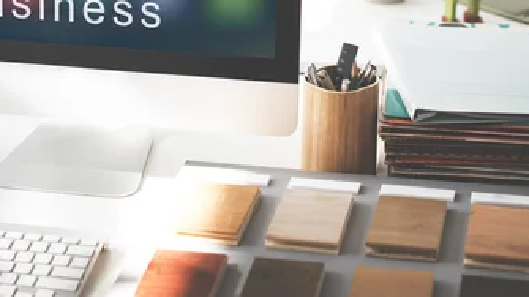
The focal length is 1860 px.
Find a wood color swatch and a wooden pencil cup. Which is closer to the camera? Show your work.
Wood color swatch: pixel (180, 285), depth ≈ 176.7 cm
Wooden pencil cup: pixel (340, 130), depth ≈ 199.2 cm
Compare the depths: 176.7 < 199.2
Closer: wood color swatch
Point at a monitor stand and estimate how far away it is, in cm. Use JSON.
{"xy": [78, 161], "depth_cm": 207.0}
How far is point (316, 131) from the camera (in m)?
2.004
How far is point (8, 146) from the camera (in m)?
2.135
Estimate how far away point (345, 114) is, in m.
1.986
